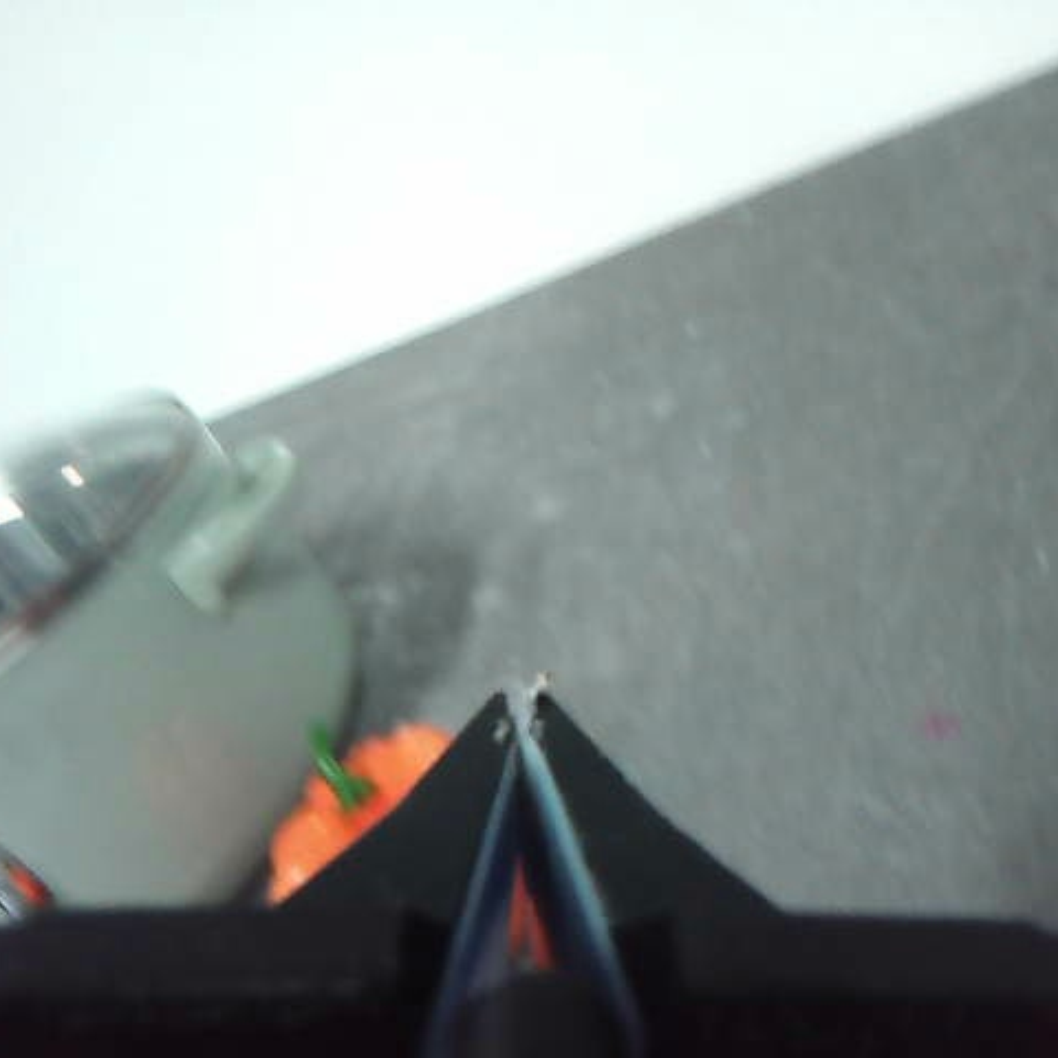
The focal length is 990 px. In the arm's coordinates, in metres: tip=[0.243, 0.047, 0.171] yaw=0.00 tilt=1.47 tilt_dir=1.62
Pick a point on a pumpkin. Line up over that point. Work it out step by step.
Pumpkin: pixel (360, 805)
Where the gripper would land: below the picture
Error right in the picture ≈ -0.094 m
Error up in the picture ≈ 0.119 m
Picture right, in the arm's axes = (cos(yaw), sin(yaw)) = (cos(0.00), sin(0.00)) = (1.000, 0.000)
Picture up, in the arm's axes = (-sin(yaw), cos(yaw)) = (0.000, 1.000)
Move = error right × picture right + error up × picture up = -0.094 × (1.000, 0.000) + 0.119 × (0.000, 1.000) = (-0.094, 0.119) m
Target = tip + move = (0.243, 0.047) + (-0.094, 0.119) = (0.149, 0.166) m
Length of the move = √((-0.094)² + 0.119²) = 0.152 m
Lined up before the move (within 0.02 m)? 0.152 ≥ 0.02, so no
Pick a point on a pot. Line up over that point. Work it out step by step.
Pot: pixel (87, 686)
Where the gripper would land: below the picture
Error right in the picture ≈ -0.164 m
Error up in the picture ≈ 0.144 m
Picture right, in the arm's axes = (cos(yaw), sin(yaw)) = (cos(0.00), sin(0.00)) = (1.000, 0.000)
Picture up, in the arm's axes = (-sin(yaw), cos(yaw)) = (0.000, 1.000)
Move = error right × picture right + error up × picture up = -0.164 × (1.000, 0.000) + 0.144 × (0.000, 1.000) = (-0.164, 0.144) m
Target = tip + move = (0.243, 0.047) + (-0.164, 0.144) = (0.079, 0.191) m
Length of the move = √((-0.164)² + 0.144²) = 0.218 m
Lined up before the move (within 0.02 m)? 0.218 ≥ 0.02, so no
